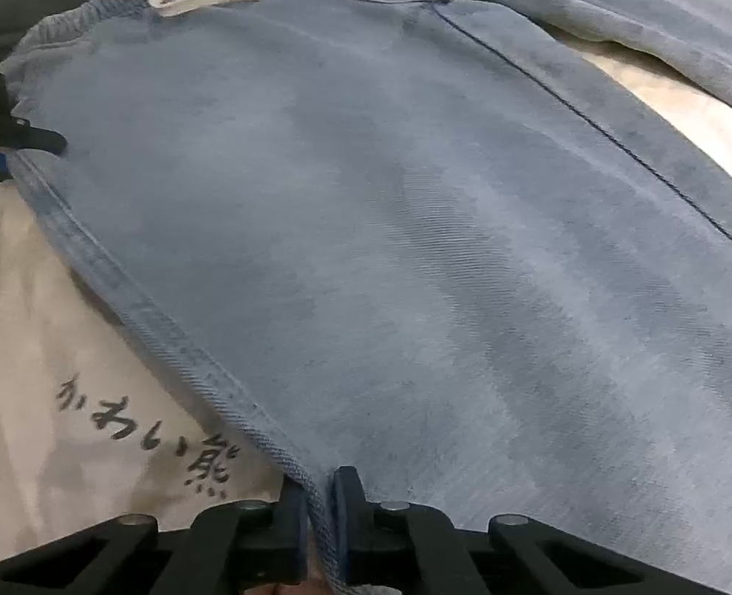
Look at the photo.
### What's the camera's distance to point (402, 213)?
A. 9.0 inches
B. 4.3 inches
A.

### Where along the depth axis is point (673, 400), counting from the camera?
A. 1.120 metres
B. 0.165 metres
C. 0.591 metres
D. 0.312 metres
B.

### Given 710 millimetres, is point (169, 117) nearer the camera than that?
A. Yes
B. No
A.

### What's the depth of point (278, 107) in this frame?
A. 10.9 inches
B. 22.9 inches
A.

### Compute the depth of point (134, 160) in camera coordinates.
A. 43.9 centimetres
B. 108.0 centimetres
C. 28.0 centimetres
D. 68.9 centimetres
C.

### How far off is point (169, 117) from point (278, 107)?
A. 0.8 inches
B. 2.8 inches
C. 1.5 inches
B.

